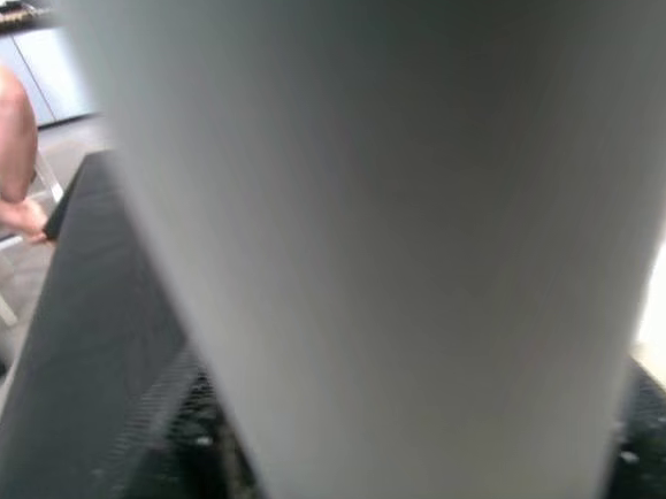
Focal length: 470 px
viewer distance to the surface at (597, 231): 0.047 m
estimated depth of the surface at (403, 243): 0.046 m
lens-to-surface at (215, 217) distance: 0.048 m
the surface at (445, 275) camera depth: 0.047 m
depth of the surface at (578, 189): 0.044 m
